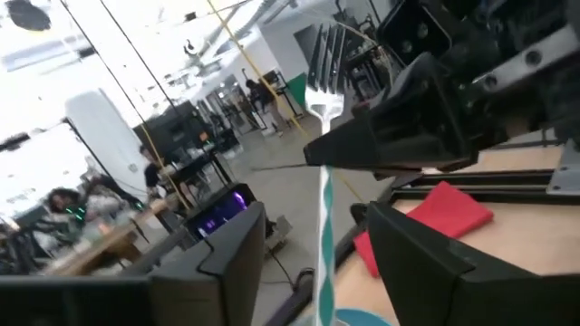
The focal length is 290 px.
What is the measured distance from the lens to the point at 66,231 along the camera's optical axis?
277.3cm

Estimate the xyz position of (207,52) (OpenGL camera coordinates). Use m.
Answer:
(-1.539, 2.070, -5.349)

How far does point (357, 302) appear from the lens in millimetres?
480

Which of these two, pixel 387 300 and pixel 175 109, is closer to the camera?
pixel 387 300

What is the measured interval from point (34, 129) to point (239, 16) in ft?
12.581

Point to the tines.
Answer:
[328, 54]

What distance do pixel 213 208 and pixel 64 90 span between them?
2744 millimetres

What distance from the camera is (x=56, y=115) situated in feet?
11.354

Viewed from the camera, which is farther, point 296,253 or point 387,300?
point 296,253

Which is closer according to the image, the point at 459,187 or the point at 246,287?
the point at 246,287

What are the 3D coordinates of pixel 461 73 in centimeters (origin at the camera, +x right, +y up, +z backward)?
(8.8, 4.8, -15.1)

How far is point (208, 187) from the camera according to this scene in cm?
351.6

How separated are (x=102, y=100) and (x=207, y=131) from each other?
5.758 ft

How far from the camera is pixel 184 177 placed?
10.189ft

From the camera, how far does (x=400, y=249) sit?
8.1 centimetres

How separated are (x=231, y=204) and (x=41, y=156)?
241.4cm

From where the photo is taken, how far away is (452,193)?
0.555 metres

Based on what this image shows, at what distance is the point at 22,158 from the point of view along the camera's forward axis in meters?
3.134
